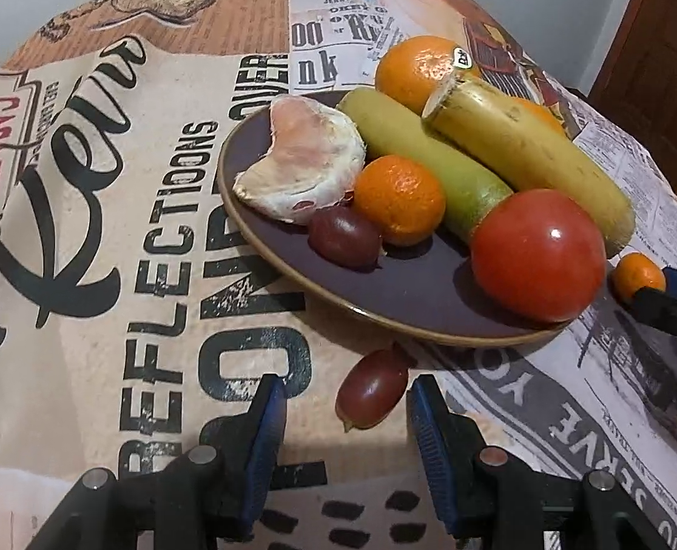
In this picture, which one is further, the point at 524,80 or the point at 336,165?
the point at 524,80

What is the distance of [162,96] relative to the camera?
0.235 m

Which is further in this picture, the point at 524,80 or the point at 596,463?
the point at 524,80

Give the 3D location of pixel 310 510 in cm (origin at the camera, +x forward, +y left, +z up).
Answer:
(9.8, 0.9, -7.3)

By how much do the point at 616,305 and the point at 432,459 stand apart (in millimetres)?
155

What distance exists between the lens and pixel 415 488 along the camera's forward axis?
10.4 cm

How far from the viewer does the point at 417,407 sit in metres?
0.103

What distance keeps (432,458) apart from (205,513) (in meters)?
0.056

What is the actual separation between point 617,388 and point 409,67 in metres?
0.202

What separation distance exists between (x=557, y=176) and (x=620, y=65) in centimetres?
214.8

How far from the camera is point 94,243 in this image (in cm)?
14.9

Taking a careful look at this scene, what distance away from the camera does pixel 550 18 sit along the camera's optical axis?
4.135 feet

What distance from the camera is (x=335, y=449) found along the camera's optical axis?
112 mm

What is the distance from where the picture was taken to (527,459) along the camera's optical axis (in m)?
0.108

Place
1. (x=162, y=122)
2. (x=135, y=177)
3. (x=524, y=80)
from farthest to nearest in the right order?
(x=524, y=80)
(x=162, y=122)
(x=135, y=177)

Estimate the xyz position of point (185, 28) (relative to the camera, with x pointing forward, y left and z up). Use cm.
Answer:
(29.6, 15.7, 25.2)

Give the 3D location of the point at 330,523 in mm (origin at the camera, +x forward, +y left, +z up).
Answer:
(96, 3, -76)

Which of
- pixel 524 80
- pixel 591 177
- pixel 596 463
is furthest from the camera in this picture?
pixel 524 80

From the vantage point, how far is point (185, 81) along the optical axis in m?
0.251

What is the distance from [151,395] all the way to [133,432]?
0.051ft

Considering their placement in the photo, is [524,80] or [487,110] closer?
[487,110]

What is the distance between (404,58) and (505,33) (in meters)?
0.351

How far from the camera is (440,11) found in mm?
347
